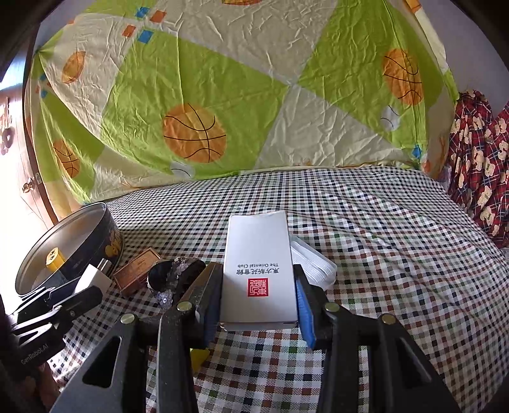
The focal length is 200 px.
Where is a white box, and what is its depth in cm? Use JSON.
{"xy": [258, 299], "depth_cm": 9.6}
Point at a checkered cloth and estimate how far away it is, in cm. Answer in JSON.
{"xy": [409, 254], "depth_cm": 18.8}
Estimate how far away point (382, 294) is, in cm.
15.6
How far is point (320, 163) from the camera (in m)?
0.443
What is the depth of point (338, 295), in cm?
16.8
